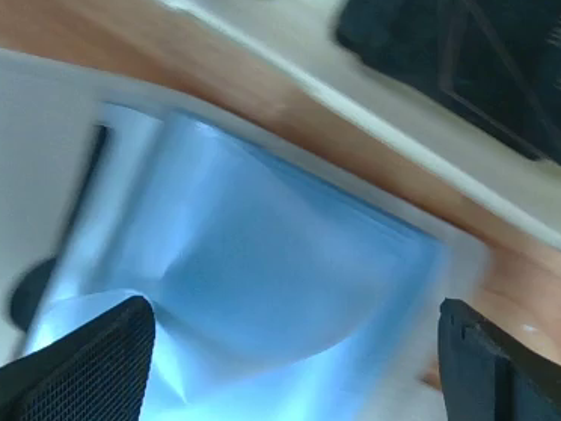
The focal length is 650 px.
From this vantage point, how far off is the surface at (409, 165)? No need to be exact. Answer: 151 millimetres
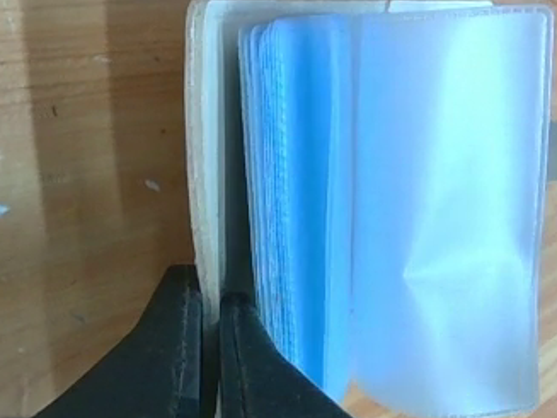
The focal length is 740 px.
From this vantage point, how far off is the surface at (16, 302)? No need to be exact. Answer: 138 millimetres
